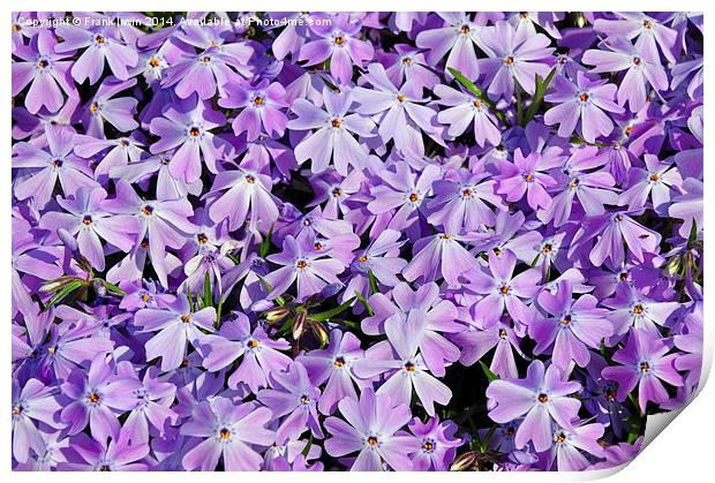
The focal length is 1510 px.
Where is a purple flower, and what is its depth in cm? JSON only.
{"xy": [535, 404], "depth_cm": 32.9}
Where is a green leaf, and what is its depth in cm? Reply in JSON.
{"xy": [478, 92], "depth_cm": 35.7}
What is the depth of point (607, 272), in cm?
34.2
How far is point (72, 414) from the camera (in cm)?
32.5
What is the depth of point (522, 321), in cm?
33.3
